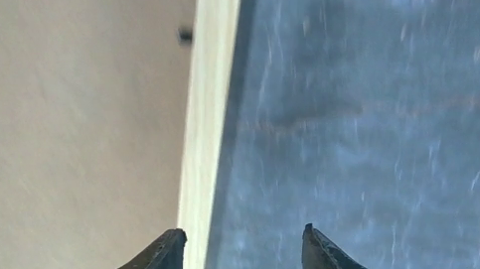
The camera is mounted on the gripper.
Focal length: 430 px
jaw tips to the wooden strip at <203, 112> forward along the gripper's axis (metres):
0.060
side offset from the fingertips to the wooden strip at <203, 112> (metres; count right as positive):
-0.017
